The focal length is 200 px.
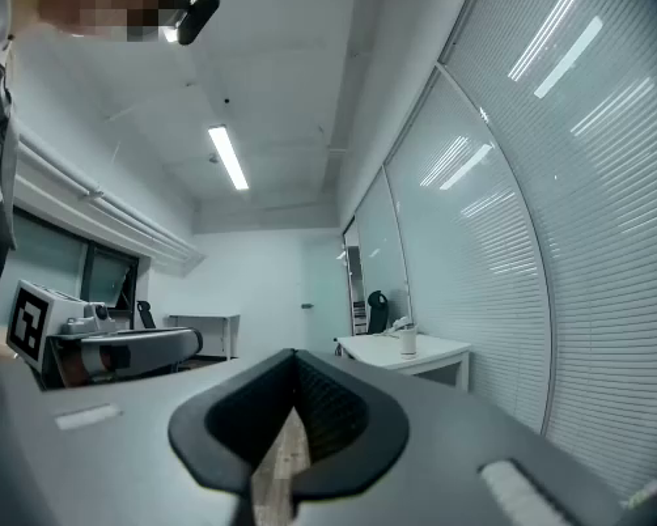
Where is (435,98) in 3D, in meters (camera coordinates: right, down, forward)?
(0.777, -1.103, 1.049)

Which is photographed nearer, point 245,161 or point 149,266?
point 149,266

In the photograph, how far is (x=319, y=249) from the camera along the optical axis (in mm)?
3848

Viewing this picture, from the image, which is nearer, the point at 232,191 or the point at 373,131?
the point at 373,131

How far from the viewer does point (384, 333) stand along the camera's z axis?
1607 millimetres

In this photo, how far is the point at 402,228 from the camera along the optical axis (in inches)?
69.30

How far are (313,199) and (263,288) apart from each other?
213.8 centimetres

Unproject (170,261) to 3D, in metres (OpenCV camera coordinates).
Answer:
(-2.844, -0.011, 2.886)

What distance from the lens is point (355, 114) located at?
2436 mm

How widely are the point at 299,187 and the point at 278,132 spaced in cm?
157.7

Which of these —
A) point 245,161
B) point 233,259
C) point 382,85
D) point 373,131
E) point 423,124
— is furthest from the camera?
point 233,259

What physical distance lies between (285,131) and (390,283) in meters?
2.540

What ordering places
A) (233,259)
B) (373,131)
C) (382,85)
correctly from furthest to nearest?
(233,259) > (373,131) > (382,85)

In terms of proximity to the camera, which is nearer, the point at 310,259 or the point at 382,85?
the point at 382,85

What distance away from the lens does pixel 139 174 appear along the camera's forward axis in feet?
6.132

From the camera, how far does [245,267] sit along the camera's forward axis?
3.563 m

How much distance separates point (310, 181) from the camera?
388.5cm

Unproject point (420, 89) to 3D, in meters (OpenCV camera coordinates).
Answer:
(0.715, -1.225, 1.093)

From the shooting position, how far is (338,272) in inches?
149.26

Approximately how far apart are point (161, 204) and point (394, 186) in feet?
11.332

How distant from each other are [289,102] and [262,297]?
317.7 cm

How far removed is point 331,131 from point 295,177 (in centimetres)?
136.3

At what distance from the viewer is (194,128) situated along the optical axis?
1974 millimetres
